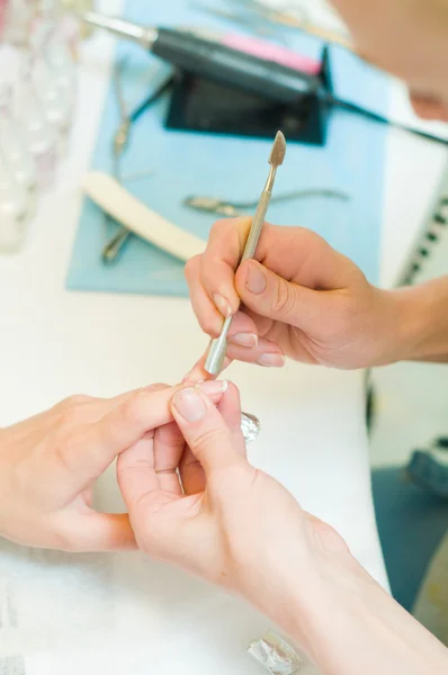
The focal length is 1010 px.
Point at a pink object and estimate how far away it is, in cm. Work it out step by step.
Pixel: (272, 53)
Opposite edges: (224, 37), (321, 69)
Span in pixels = √((321 − 224)² + (69 − 37)²) = 102 px
Real span ≈ 6.7 cm
Distance = focal length × real span / span in pixels = 1010 × 6.7 / 102 = 66.3 cm
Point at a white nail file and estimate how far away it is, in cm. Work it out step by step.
Pixel: (141, 217)
Opposite edges: (84, 179), (196, 254)
Span in pixels = √((196 − 84)² + (254 − 179)²) = 135 px
Real span ≈ 7.4 cm
Distance = focal length × real span / span in pixels = 1010 × 7.4 / 135 = 55.4 cm
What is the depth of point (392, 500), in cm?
60.9
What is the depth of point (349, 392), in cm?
49.5
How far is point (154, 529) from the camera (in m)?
0.380
